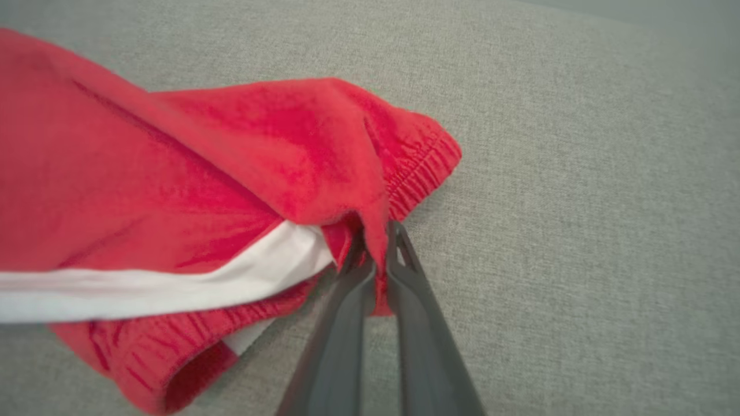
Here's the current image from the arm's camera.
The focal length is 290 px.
**Question:** Does the spot at [500, 184] lie beyond 8 cm of the camera?
**Answer:** Yes.

**Question:** Does the spot at [521, 141] lie beyond 30 cm of the camera?
**Answer:** No.

**Question:** Does the spot at [483, 211] lie beyond 30 cm of the camera?
**Answer:** No.

**Question:** Does the spot at [573, 349] lie beyond 7 cm of the camera?
**Answer:** Yes.

**Question:** Does the spot at [501, 45] lie beyond 14 cm of the camera?
**Answer:** Yes.

**Question:** Does the spot at [497, 271] lie beyond 6 cm of the camera?
**Answer:** Yes.

**Question:** What's the straight distance from the spot at [573, 349] over to the spot at [501, 45]? Roughly is fine. Reply in plain English.
**Answer:** The distance is about 19 cm.

